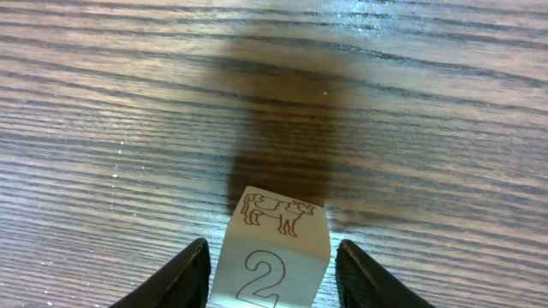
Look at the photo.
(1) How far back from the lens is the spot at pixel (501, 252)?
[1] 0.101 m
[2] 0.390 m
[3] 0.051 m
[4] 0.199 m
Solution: [1] 0.101 m
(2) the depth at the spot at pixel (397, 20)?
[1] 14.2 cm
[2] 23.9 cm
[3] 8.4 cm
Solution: [3] 8.4 cm
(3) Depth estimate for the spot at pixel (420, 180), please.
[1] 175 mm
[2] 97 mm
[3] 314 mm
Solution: [2] 97 mm
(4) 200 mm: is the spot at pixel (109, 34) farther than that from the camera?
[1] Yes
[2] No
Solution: [2] No
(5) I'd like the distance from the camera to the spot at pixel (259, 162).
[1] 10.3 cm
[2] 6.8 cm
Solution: [1] 10.3 cm
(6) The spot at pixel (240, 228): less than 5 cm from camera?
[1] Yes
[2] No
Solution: [2] No
